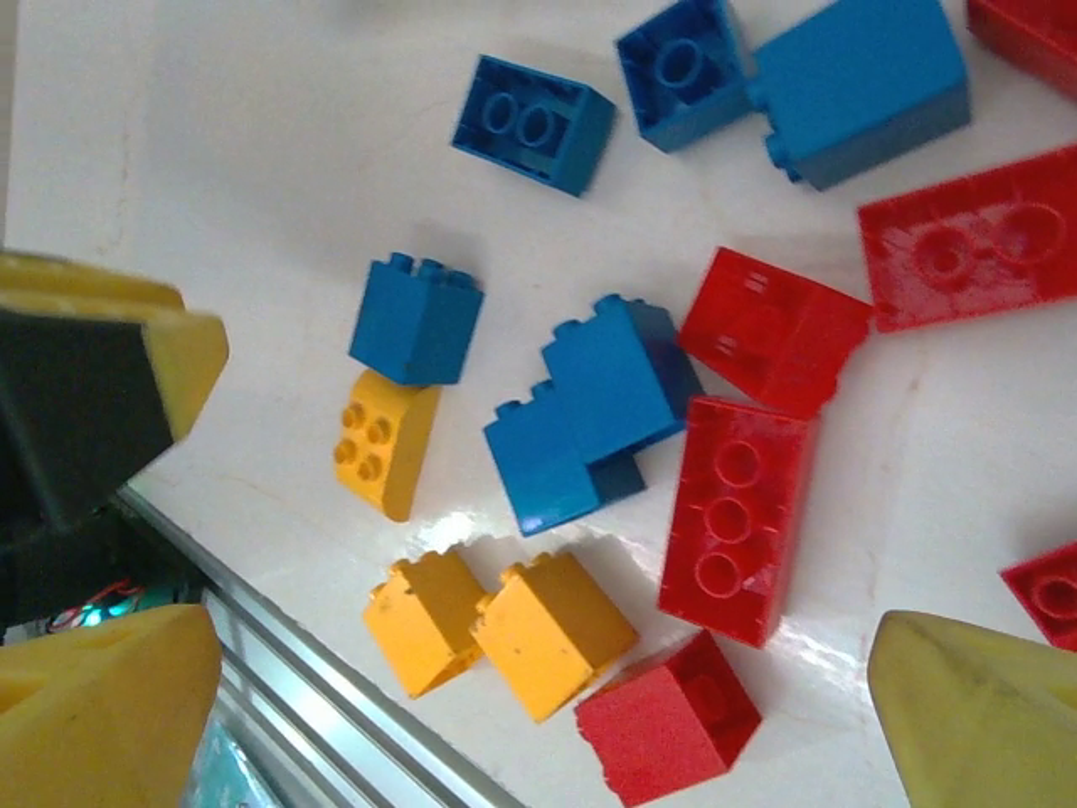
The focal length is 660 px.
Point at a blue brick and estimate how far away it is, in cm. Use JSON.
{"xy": [541, 125], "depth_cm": 21.8}
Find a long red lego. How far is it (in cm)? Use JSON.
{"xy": [973, 244], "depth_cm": 14.7}
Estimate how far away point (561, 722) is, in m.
0.242
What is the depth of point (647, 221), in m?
0.215
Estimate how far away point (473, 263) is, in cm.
25.7
